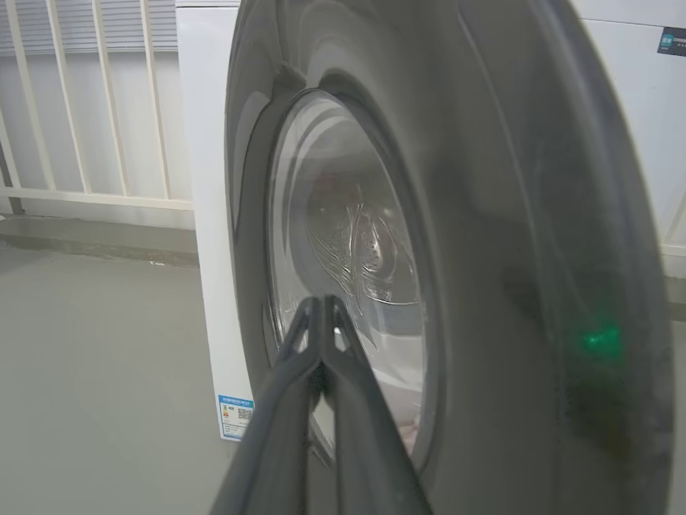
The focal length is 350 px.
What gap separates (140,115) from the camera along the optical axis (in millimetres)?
1090

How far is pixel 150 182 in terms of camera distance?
121.0 centimetres

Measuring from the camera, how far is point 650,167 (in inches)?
16.16

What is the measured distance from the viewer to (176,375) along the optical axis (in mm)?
834

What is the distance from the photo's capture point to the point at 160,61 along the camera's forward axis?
0.985 meters

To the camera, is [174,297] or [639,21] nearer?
[639,21]

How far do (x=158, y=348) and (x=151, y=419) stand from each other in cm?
23.6

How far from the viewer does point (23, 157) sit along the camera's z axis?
1179mm

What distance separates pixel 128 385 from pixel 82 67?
988mm

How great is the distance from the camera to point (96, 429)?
0.687 meters

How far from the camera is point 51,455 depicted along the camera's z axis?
0.623m

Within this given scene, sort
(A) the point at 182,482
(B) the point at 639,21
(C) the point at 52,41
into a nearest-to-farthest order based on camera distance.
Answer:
1. (B) the point at 639,21
2. (A) the point at 182,482
3. (C) the point at 52,41

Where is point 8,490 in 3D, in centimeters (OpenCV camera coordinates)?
(-58.6, 41.2, 55.3)

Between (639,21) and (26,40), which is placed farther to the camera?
(26,40)

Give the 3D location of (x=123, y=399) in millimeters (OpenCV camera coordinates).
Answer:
(-500, 326, 765)

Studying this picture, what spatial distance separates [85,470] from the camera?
60.4cm

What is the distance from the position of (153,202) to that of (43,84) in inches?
20.27

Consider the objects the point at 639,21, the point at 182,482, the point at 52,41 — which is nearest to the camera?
the point at 639,21

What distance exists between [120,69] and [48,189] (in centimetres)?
59.0

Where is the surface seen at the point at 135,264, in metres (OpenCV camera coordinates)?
(-0.817, 0.029, 1.326)

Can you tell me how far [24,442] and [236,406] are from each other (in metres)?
0.460

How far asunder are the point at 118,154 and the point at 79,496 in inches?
40.35

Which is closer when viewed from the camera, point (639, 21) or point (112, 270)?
point (639, 21)
